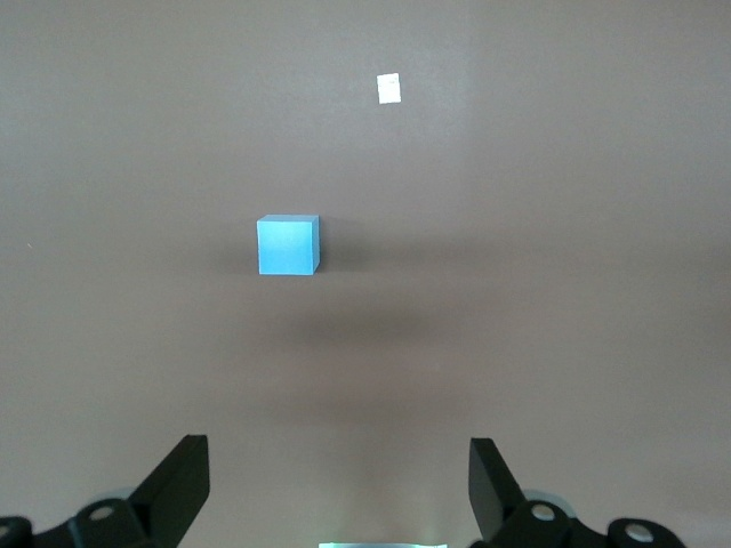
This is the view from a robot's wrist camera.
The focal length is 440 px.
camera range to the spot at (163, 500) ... 5 in
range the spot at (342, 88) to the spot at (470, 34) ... 6 in
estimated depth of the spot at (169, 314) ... 22 in
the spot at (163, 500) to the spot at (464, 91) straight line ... 19 in
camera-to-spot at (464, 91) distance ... 19 in
